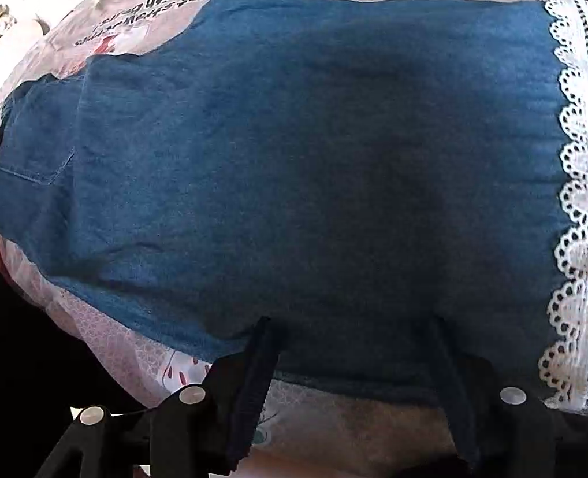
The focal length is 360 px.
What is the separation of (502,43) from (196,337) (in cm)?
18.3

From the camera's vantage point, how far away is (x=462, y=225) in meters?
0.107

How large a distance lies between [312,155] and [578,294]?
109 mm

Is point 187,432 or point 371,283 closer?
point 187,432

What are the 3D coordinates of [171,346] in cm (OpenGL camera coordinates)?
(-5.2, -4.4, -13.6)

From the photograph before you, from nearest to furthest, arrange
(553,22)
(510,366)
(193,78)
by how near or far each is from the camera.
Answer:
(510,366)
(553,22)
(193,78)

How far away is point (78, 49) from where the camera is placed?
1.286 ft

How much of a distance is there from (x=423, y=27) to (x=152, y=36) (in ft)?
0.928

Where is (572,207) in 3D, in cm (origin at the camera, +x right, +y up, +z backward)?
(9.4, 1.1, -9.3)

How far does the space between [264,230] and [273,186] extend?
1.8 centimetres

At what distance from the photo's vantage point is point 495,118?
0.379 feet

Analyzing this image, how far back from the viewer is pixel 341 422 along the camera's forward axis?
4.39 inches

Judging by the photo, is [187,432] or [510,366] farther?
[510,366]

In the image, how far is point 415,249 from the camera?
4.37 inches

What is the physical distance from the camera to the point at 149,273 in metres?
0.143

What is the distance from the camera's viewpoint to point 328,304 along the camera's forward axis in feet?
0.379

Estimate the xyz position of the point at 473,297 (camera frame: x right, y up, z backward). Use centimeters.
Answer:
(5.5, -1.9, -9.9)

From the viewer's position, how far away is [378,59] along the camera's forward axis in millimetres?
142

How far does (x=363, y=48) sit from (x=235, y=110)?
67 millimetres

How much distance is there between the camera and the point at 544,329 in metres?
0.086

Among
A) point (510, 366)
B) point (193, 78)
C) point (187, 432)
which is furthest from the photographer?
point (193, 78)

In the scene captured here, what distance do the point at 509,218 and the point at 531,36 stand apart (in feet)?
0.331
